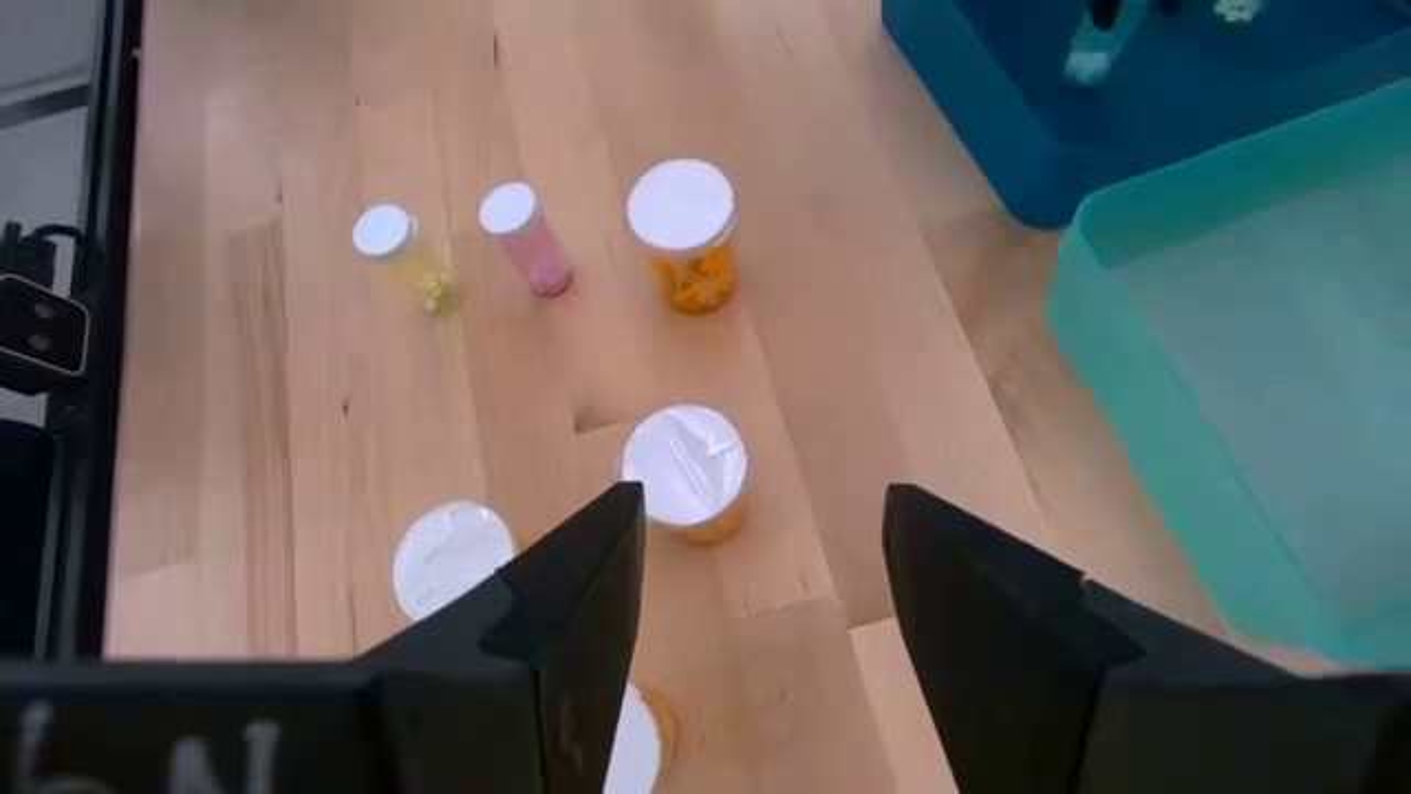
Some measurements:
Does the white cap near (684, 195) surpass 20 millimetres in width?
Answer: yes
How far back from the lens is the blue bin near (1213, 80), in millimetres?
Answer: I'd estimate 371 millimetres.
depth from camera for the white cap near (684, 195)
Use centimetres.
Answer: The camera is 30.2 centimetres from the white cap near (684, 195).
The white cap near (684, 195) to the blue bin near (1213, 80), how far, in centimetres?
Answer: Somewhere around 29.4 centimetres.
